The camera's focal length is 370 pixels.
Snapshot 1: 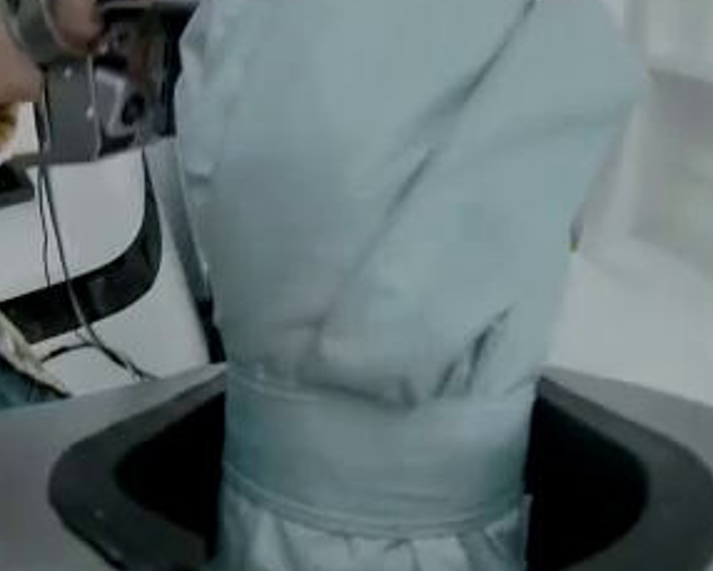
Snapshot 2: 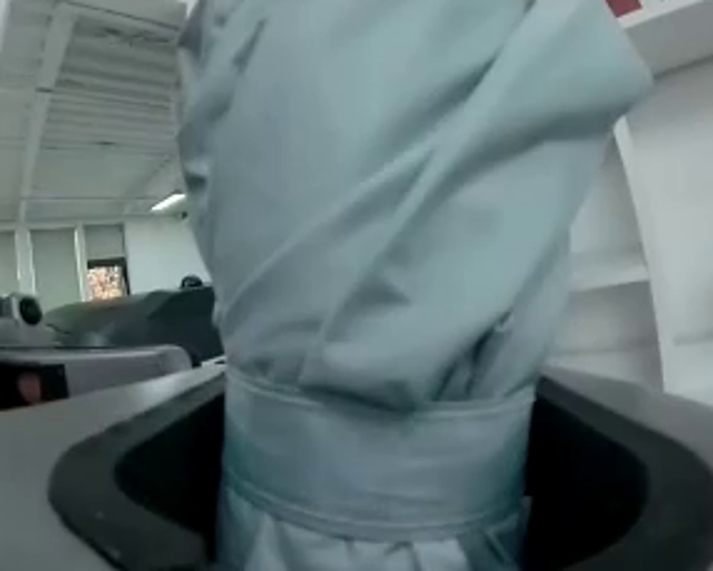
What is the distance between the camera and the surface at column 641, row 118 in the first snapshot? About 32.5 centimeters
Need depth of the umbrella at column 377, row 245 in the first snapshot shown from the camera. About 6.5 centimeters
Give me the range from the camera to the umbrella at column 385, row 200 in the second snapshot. About 6.1 centimeters
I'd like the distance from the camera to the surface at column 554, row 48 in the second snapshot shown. About 5.4 centimeters
